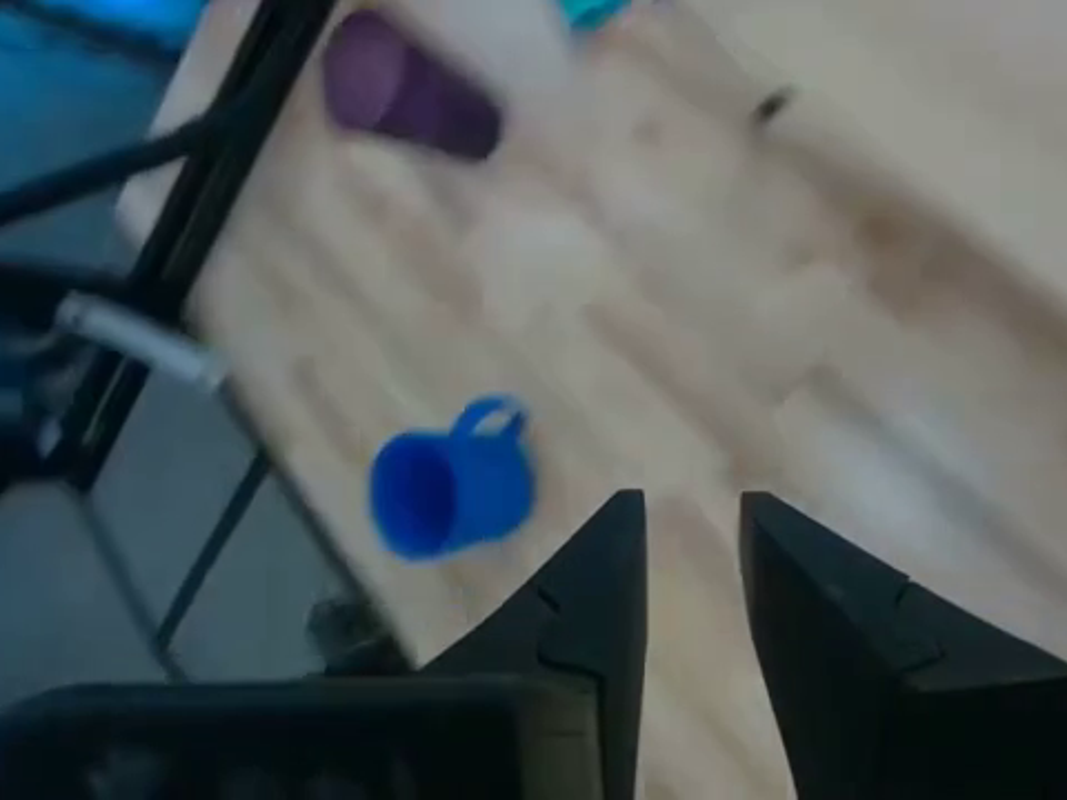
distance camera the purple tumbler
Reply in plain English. The purple tumbler sits about 47.8 cm away.
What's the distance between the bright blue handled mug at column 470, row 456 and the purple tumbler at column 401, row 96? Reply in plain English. ~24.3 cm
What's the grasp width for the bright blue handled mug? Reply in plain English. About 7.8 cm across.
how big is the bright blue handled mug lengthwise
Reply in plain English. It measures roughly 11.0 cm.
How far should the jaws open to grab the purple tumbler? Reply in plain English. Looks like 6.3 cm.
